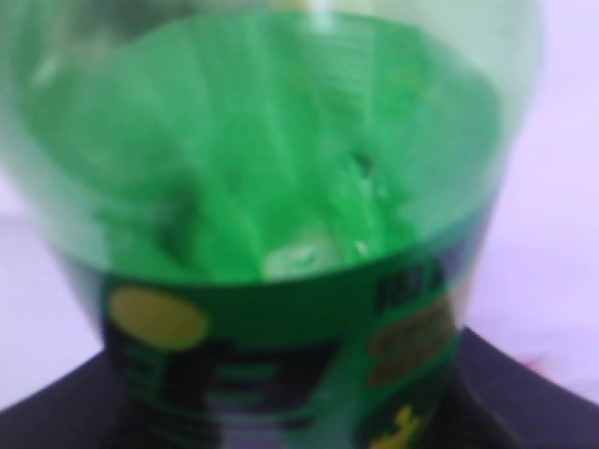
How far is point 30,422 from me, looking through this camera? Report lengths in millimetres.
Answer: Roughly 60 mm from the viewpoint.
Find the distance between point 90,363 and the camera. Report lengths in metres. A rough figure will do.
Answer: 0.08 m.
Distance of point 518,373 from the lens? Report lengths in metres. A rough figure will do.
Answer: I'd estimate 0.07 m.
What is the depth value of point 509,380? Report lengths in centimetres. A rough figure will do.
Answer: That's 7 cm.
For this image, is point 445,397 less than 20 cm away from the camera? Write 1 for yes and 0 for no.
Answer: 1
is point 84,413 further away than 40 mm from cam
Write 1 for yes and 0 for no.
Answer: 1
